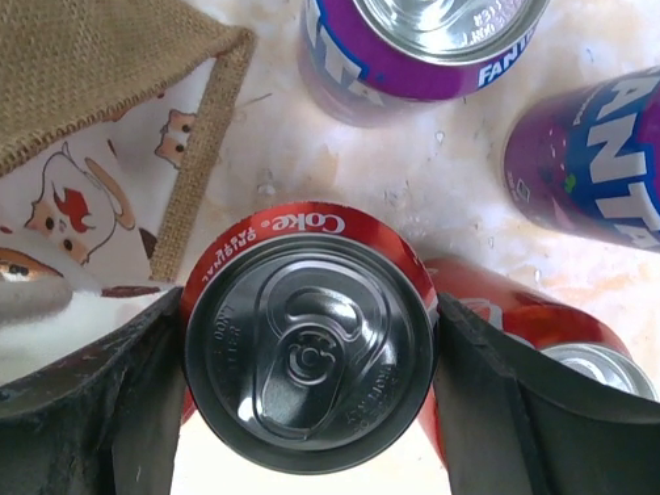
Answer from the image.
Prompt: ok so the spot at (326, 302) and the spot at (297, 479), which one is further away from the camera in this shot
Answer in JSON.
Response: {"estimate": "spot at (297, 479)"}

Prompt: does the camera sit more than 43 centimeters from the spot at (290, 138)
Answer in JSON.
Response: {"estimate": false}

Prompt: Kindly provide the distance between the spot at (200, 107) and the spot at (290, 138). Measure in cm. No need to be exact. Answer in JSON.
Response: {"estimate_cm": 4}

